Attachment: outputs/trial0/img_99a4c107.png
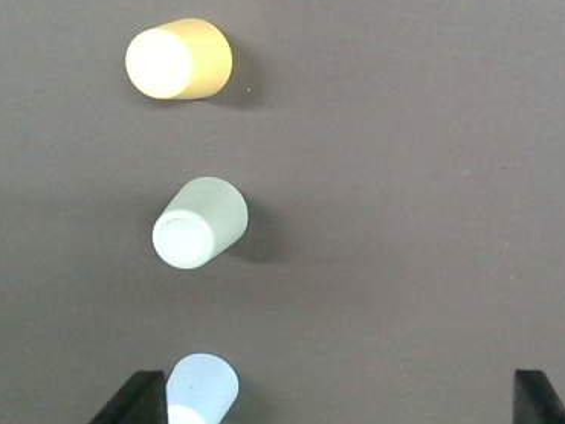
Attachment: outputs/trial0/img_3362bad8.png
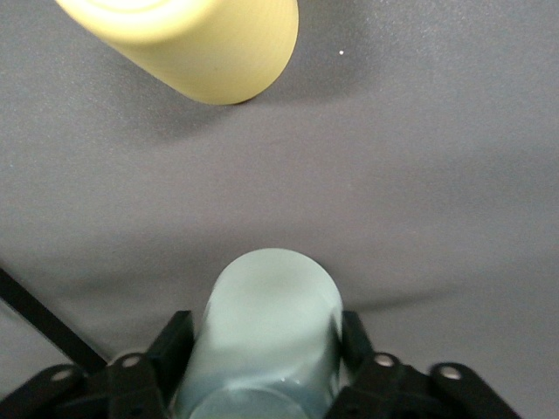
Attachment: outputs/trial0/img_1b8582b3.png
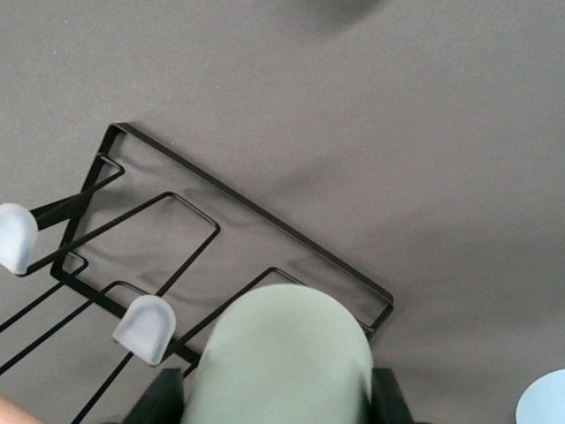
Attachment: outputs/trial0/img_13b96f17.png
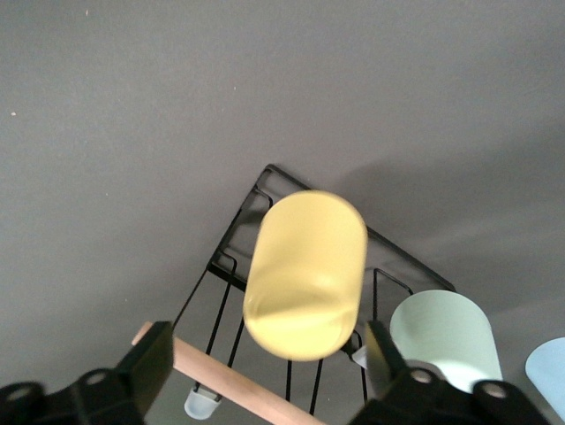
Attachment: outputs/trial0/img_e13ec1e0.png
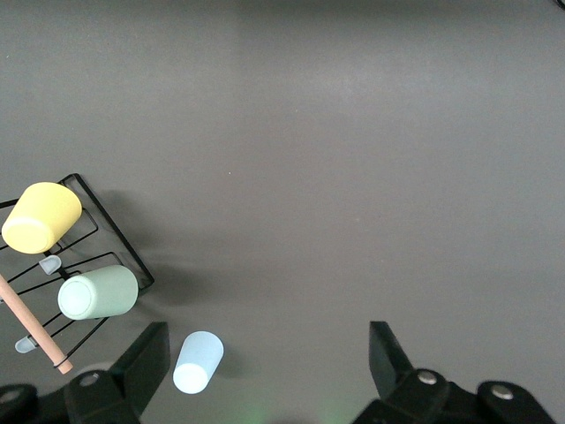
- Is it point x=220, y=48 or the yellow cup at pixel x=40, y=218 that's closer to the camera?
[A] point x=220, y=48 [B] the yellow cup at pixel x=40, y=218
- [B] the yellow cup at pixel x=40, y=218
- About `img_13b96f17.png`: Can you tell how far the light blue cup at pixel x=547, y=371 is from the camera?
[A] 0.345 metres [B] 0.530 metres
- [A] 0.345 metres
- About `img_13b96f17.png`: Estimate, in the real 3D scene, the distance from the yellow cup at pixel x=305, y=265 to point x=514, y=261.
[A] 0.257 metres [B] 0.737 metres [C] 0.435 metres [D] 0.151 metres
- [A] 0.257 metres
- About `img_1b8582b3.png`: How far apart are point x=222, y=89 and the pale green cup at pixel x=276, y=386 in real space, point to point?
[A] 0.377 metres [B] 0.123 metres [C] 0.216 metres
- [C] 0.216 metres
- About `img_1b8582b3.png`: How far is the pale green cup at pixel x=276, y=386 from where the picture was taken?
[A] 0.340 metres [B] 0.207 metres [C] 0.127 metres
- [C] 0.127 metres
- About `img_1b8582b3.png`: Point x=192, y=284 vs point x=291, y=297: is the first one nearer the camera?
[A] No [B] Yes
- [A] No
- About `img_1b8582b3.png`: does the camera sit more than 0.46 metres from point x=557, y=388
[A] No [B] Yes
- [A] No
